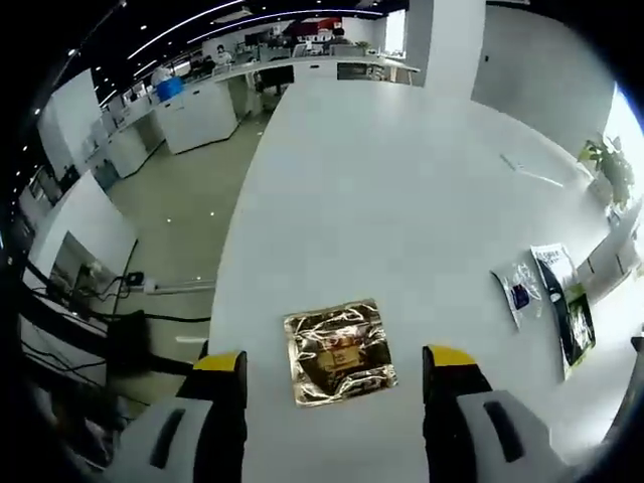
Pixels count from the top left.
Q: Say which is more distant from the camera: the gold foil sachet at pixel (337,349) or the white bench at pixel (401,181). Use a full sentence.
A: Seen from the camera, of the gold foil sachet at pixel (337,349) and the white bench at pixel (401,181) the further one is the white bench.
Q: What's the depth to the surface at (253,355)? (in inches) Use a full sentence.
A: The camera's distance to the surface at (253,355) comes out to 4.6 in.
Q: Okay, the surface at (272,198) versus the surface at (436,144): which one's closer to the camera? Use a full sentence.
A: The surface at (272,198) and the surface at (436,144) differ in depth, and the closer of them is the surface at (272,198).
